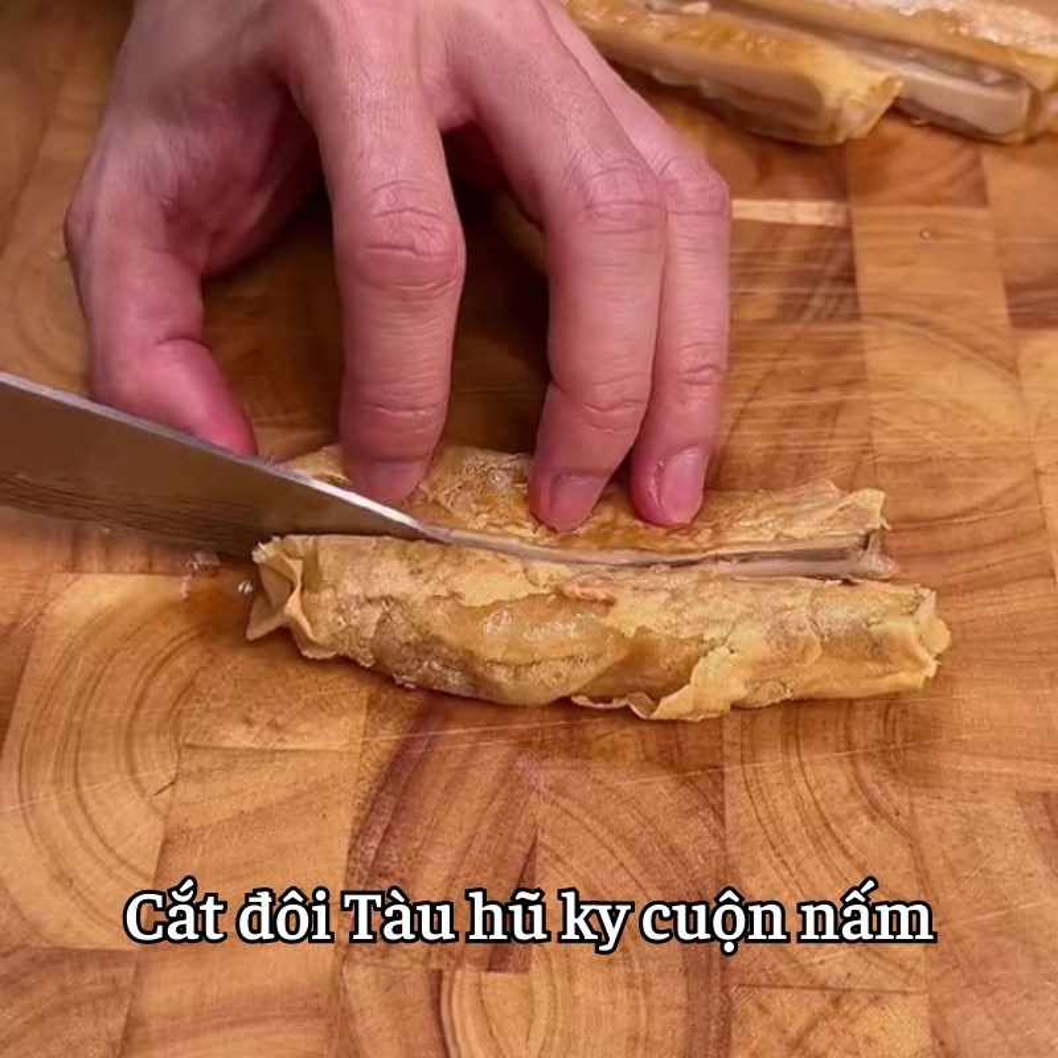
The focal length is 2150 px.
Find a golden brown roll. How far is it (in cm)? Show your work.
Location: (603, 607)
Endpoints: (265, 581), (942, 623)
Apparent size = √((942 - 265)² + (623 - 581)²) = 678 px
Physical size ≈ 12.7 cm
Depth = focal length · physical size / apparent size = 2150 · 12.7 / 678 = 40.3 cm
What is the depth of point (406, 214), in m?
0.38
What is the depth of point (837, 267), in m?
0.47
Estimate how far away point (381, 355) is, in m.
0.39
